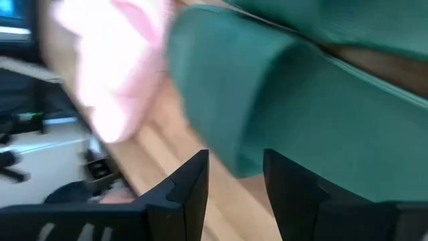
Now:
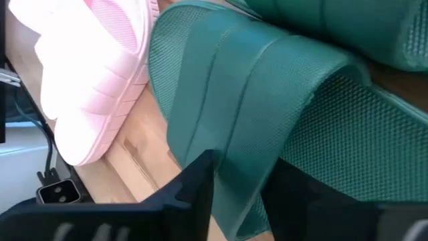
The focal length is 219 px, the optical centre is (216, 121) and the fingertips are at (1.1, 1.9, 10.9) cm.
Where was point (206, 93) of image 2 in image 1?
[208, 74]
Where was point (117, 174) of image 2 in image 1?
[145, 150]
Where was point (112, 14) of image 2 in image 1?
[137, 15]
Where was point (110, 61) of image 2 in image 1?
[137, 53]
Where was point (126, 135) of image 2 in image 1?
[152, 116]
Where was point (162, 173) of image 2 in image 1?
[184, 146]
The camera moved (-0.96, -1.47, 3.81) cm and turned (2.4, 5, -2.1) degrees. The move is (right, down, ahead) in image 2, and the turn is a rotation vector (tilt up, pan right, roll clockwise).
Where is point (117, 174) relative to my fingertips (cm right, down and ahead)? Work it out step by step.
In image 1: (145, 150)
Lens distortion: small
With the camera's turn undone = (145, 150) rotated by (-2.4, -5, 2.1) degrees = (121, 157)
Parallax in y = 157 − 174 = -17 px
Pixels from centre = 157 − 121 = 36 px
Depth = (focal length × move down − pixels from centre × move ahead) ÷ parallax = (219 × (-1.47) − 36 × 3.81) ÷ (-17) = (-321.93 − 137.16) ÷ (-17) = -459.09 ÷ (-17) = 27.0 cm
Right of the camera ≈ -12.4 cm
Down from the camera ≈ 6.6 cm
Offset = (right, down, depth) − fingertips = (-12.4, 6.6, 27.0) − (1.1, 1.9, 10.9) = (-13.5, 4.7, 16.1) cm
Between the fingers? no
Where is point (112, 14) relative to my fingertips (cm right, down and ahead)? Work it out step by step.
In image 1: (137, 15)
Lens distortion: small
With the camera's turn undone = (137, 15) rotated by (-2.4, -5, 2.1) degrees = (120, 19)
Parallax in x = 120 − 112 = 8 px, too small to triangulate
Depth by eye ≈ 18.9 cm
Right of the camera ≈ -9.1 cm
Down from the camera ≈ -9.4 cm
Offset = (right, down, depth) − fingertips = (-9.1, -9.4, 18.9) − (1.1, 1.9, 10.9) = (-10.2, -11.3, 8.0) cm
Between the fingers? no
